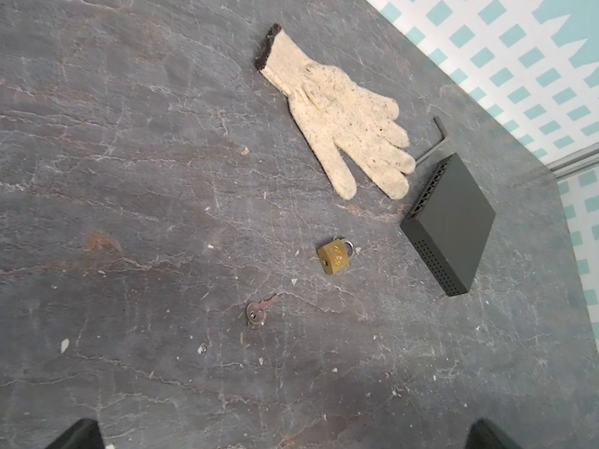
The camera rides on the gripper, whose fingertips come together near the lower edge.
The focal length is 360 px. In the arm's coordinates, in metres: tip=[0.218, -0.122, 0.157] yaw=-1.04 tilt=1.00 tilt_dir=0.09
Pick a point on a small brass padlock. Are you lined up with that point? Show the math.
Small brass padlock: at (335, 258)
Spot straight below the gripper: (129, 420)
Offset right in the picture ≈ 0.154 m
Offset up in the picture ≈ 0.118 m
Picture right, in the arm's axes = (cos(yaw), sin(yaw)) = (cos(-1.04), sin(-1.04)) = (0.506, -0.862)
Picture up, in the arm's axes = (-sin(yaw), cos(yaw)) = (0.862, 0.506)
Move = offset right × picture right + offset up × picture up = 0.154 × (0.506, -0.862) + 0.118 × (0.862, 0.506) = (0.180, -0.073) m
New position = tip + move = (0.218, -0.122) + (0.180, -0.073) = (0.398, -0.195) m
Distance to move = √(0.180² + (-0.073)²) = 0.194 m
Lined up (within 0.02 m)? 0.194 ≥ 0.02, so no
